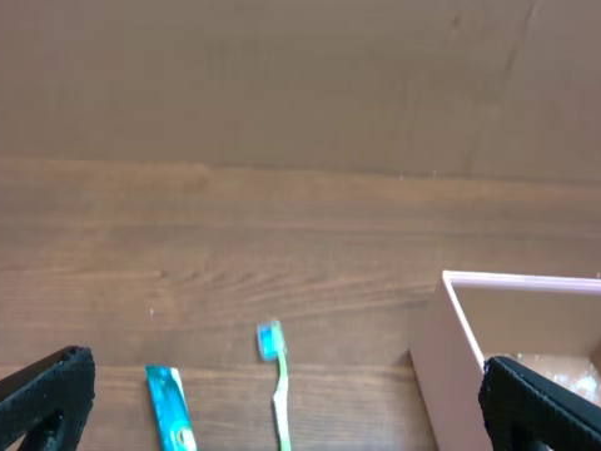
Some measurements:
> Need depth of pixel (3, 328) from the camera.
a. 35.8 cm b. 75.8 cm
a
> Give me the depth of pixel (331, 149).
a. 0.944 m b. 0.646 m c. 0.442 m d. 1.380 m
b
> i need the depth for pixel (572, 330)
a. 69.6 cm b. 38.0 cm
b
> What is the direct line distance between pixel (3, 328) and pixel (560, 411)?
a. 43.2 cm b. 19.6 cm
a
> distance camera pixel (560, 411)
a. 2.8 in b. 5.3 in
a
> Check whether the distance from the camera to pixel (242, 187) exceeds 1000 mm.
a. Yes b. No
b
